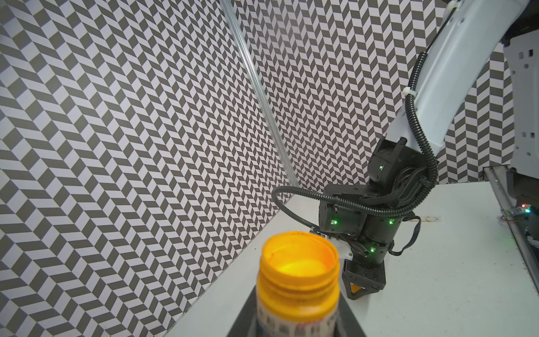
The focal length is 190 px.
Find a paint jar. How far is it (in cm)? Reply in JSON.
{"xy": [298, 290], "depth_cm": 6.4}
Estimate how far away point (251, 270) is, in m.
0.568
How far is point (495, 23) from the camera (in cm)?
20.2
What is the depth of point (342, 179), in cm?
81.5
